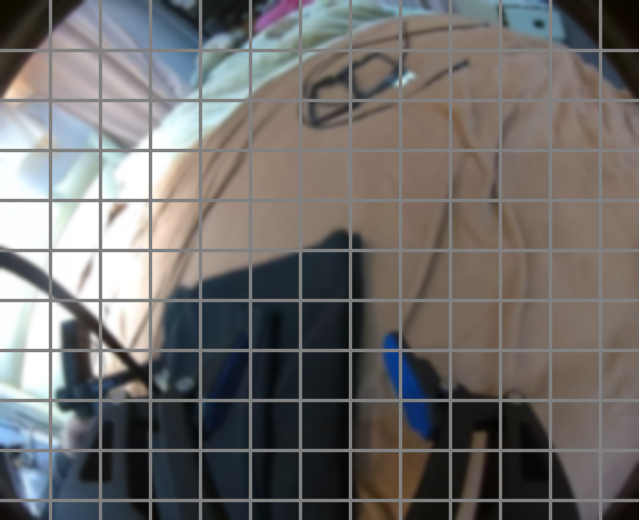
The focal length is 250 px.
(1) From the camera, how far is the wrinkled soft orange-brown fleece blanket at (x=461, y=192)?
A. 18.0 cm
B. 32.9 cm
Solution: A.
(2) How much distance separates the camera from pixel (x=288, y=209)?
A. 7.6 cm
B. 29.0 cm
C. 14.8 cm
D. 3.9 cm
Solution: B.
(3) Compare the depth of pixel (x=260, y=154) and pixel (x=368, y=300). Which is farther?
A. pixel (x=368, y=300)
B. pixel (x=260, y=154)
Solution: B.
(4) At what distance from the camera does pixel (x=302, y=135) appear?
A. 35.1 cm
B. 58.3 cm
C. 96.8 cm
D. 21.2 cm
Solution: A.
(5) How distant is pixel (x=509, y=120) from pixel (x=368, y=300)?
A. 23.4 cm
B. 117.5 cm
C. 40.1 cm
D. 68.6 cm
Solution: A.
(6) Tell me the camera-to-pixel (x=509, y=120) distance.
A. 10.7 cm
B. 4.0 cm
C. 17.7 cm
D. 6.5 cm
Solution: C.
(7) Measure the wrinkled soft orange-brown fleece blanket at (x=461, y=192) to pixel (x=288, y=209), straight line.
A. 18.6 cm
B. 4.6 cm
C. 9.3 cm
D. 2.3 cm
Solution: A.
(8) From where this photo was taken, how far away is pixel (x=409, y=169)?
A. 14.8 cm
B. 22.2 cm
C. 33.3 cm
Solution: B.
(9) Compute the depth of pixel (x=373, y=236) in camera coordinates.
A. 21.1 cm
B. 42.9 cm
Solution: A.
